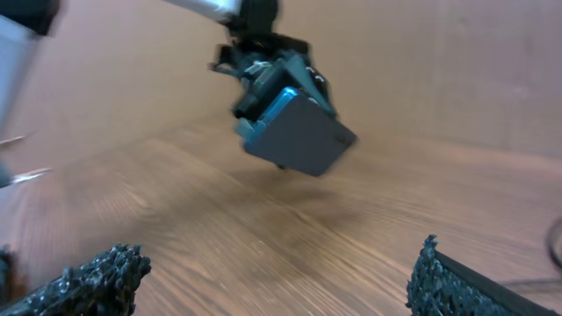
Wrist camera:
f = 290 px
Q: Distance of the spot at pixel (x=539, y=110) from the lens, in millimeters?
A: around 475 millimeters
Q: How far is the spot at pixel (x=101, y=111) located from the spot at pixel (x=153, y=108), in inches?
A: around 6.0 inches
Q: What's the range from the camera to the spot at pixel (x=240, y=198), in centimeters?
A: around 50.4 centimeters
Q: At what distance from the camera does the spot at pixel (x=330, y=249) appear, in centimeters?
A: around 36.1 centimeters
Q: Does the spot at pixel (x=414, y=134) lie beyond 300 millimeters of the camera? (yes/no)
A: yes
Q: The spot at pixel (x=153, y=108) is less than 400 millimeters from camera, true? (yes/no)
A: no
